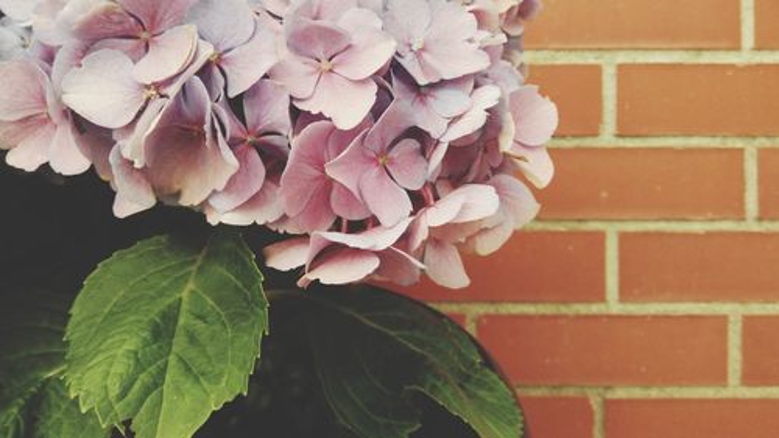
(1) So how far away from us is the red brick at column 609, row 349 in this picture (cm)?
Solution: 113.0
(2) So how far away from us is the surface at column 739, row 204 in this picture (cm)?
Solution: 111.7
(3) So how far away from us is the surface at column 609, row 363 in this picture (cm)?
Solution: 112.8
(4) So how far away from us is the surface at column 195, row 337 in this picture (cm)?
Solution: 62.7
